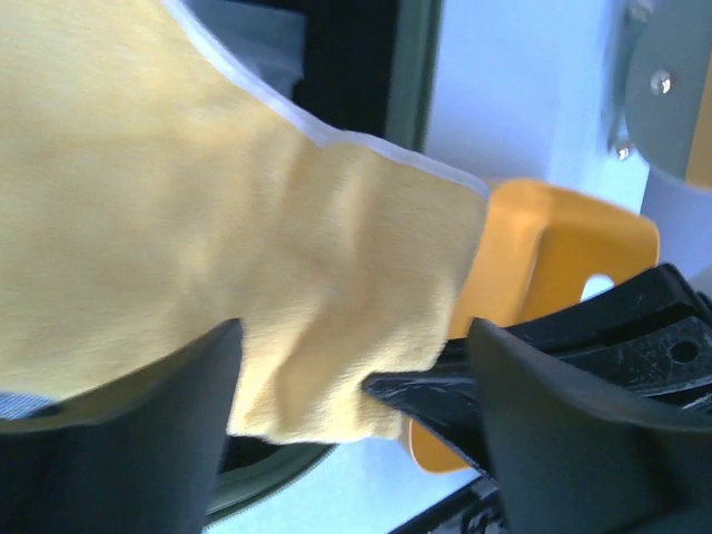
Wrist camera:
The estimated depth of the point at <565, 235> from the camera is 19.1 in.
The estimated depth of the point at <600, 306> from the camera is 6.7 in.
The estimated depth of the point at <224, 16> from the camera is 8.5 in.
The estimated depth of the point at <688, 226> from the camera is 26.3 in.
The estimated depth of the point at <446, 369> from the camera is 6.6 in.
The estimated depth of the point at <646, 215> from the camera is 27.8 in.
